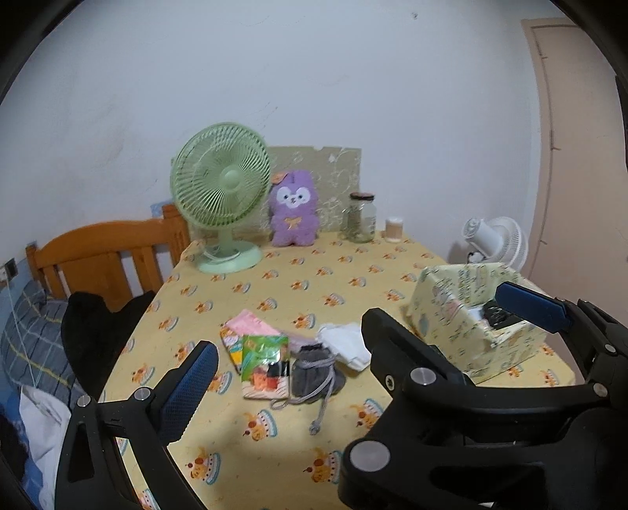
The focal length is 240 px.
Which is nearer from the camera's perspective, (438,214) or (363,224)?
(363,224)

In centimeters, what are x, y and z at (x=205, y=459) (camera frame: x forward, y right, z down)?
(16.5, -10.8, 18.0)

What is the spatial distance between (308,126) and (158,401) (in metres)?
0.741

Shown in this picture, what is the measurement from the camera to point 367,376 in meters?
0.274

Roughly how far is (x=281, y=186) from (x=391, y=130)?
0.411 m

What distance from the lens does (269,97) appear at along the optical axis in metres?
0.557

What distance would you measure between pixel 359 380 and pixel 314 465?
12.1 centimetres

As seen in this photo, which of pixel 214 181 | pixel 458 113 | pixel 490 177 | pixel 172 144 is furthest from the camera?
pixel 490 177

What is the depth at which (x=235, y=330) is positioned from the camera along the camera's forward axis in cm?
30.2

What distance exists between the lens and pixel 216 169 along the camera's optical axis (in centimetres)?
38.6

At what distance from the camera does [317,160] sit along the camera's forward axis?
67.7cm

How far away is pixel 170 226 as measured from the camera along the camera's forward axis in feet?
2.090

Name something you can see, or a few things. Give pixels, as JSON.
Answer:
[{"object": "pale door", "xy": [581, 157]}, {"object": "wooden headboard", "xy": [106, 251]}, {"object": "checked pillow", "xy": [35, 337]}]

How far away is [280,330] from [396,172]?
2.162ft

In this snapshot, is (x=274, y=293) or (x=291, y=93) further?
(x=291, y=93)

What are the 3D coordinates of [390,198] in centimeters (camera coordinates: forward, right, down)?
(77.1, 25.1, -25.7)

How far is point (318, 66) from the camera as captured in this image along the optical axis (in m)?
0.532

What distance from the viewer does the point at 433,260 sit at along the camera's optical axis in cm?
59.1
